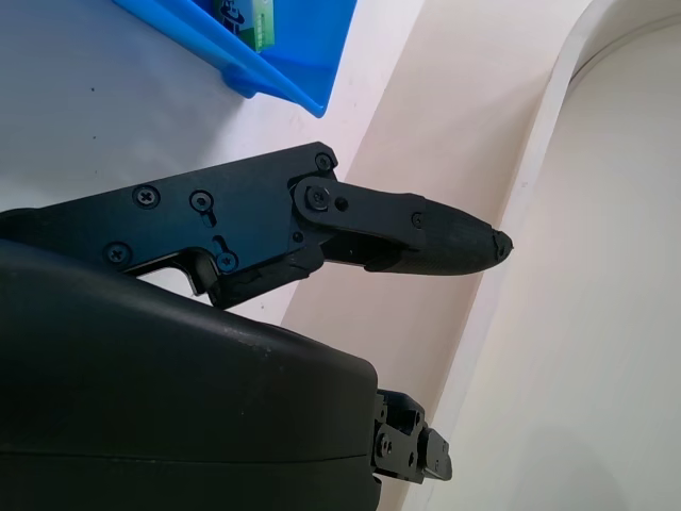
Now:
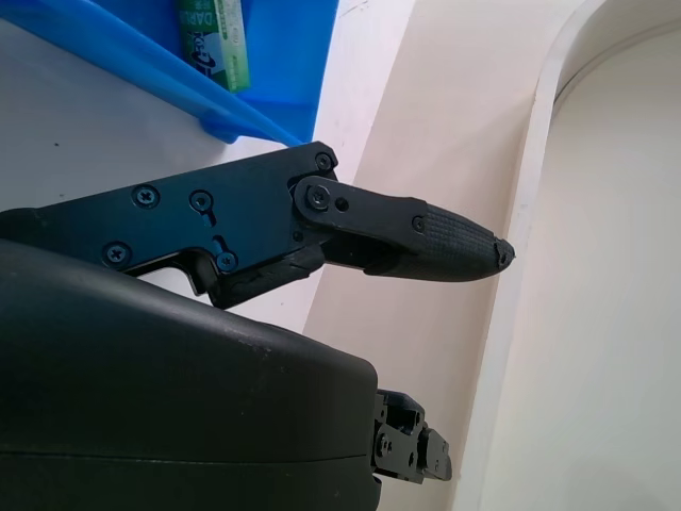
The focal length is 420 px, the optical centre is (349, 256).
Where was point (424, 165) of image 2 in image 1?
[432, 133]
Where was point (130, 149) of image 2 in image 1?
[155, 98]
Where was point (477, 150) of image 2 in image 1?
[486, 123]
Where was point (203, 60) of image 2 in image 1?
[232, 15]
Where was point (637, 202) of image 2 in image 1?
[636, 191]
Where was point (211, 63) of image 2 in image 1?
[239, 19]
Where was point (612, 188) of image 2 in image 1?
[613, 175]
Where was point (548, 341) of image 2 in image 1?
[530, 315]
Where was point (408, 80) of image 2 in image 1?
[426, 43]
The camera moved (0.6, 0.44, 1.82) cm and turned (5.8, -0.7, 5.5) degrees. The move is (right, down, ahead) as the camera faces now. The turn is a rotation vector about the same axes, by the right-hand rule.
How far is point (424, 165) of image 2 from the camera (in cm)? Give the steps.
Match in image 1: (432, 133)
Lens distortion: small
Without the rotation = (432, 133) rotated by (-5.8, 0.7, -5.5) degrees = (425, 170)
Shift in y = 170 − 165 = 5 px, too small to triangulate
Depth ≈ 64.0 cm
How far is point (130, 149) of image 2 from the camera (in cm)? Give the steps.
Match in image 1: (155, 98)
Lens distortion: small
Without the rotation = (155, 98) rotated by (-5.8, 0.7, -5.5) degrees = (155, 164)
Shift in x = 155 − 130 = 25 px
Pixels from centre = 155 − 349 = -194 px
Depth = (focal length × move right − pixels from centre × move ahead) / shift = (420 × 0.6 − (-194) × 1.82) / 25 = (252 − (-353.08)) / 25 = 605.08 / 25 = 24.2 cm
